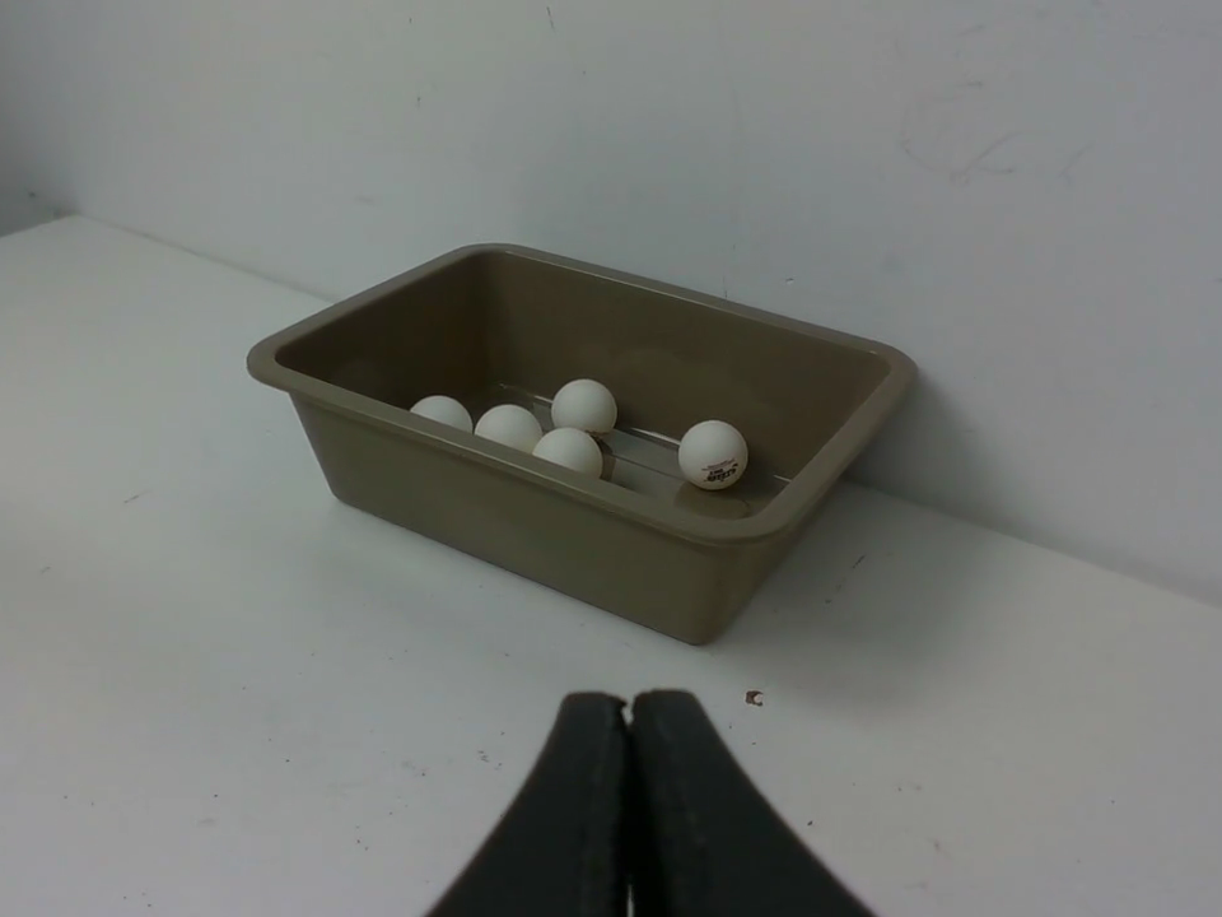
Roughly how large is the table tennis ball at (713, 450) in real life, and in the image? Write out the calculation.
Real span ≈ 4.0 cm
Edge pixels: (713, 420), (713, 489)
Apparent span = 489 - 420 = 69 px
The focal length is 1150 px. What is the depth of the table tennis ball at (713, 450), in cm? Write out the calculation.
Depth = focal length · real span / apparent span = 1150 · 4.0 / 69 = 66.7 cm
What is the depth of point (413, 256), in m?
0.823
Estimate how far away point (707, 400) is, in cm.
71.1
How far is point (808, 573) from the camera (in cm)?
61.9
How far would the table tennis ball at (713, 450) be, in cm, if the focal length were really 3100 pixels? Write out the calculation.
Depth = focal length · real span / apparent span = 3100 · 4.0 / 69 = 179.7 cm
